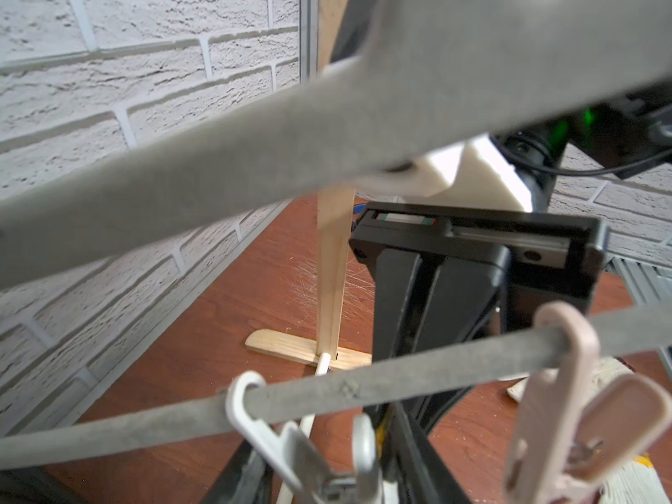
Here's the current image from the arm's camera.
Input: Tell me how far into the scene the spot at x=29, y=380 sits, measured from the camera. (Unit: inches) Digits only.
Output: 11
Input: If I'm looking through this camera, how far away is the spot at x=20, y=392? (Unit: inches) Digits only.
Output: 11
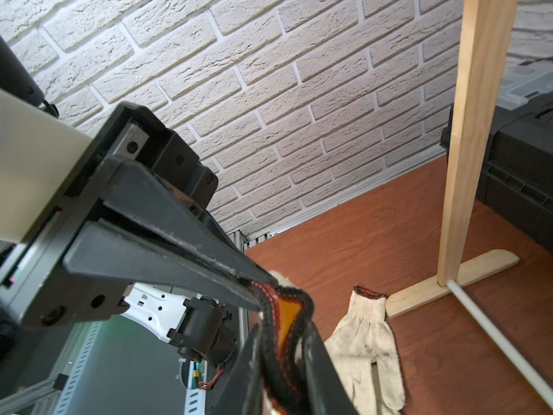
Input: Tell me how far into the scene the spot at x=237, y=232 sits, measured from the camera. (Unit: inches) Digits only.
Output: 28
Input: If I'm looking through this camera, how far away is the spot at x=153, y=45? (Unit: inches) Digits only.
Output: 17
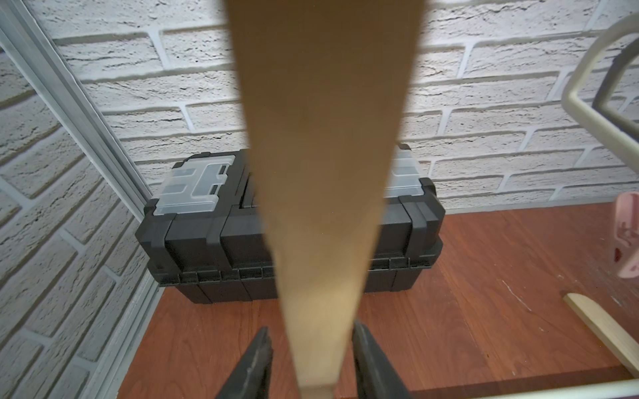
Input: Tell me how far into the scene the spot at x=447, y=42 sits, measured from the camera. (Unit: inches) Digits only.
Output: 13
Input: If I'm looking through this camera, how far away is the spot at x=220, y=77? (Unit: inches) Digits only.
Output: 14
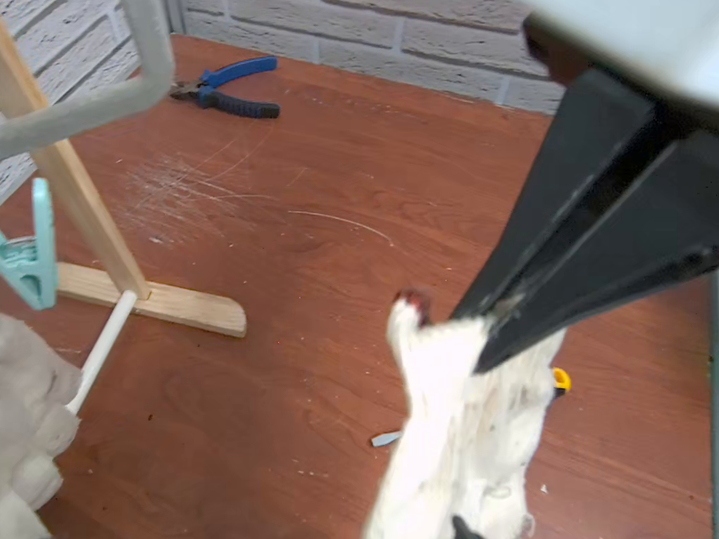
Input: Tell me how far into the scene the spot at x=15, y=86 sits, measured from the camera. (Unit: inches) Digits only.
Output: 9
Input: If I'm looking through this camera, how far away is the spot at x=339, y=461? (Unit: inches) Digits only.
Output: 15
